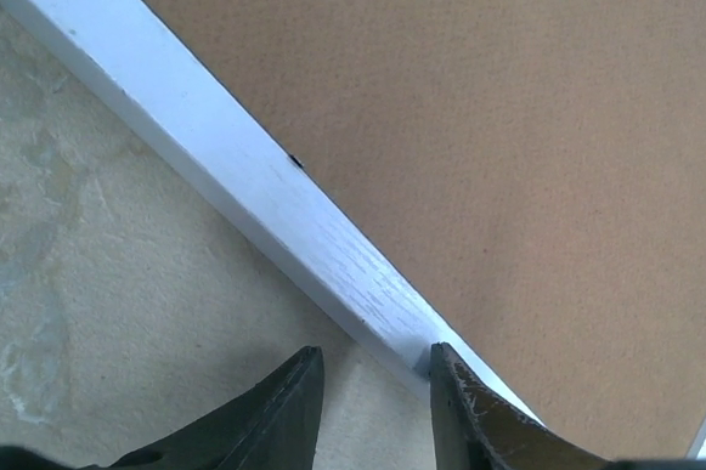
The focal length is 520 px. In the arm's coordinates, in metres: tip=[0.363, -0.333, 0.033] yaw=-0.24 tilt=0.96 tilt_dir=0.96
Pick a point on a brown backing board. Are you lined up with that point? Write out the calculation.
Brown backing board: pixel (565, 129)
Spot straight below the gripper: (363, 351)
Offset right in the picture ≈ 0.081 m
Offset up in the picture ≈ 0.078 m
Picture right, in the arm's axes = (cos(yaw), sin(yaw)) = (cos(-0.24), sin(-0.24)) = (0.971, -0.238)
Picture up, in the arm's axes = (-sin(yaw), cos(yaw)) = (0.238, 0.971)
Move = offset right × picture right + offset up × picture up = 0.081 × (0.971, -0.238) + 0.078 × (0.238, 0.971) = (0.097, 0.056) m
New position = tip + move = (0.363, -0.333) + (0.097, 0.056) = (0.460, -0.277) m
Distance to move = √(0.097² + 0.056²) = 0.112 m
Lined up (within 0.02 m)? 0.112 ≥ 0.02, so no
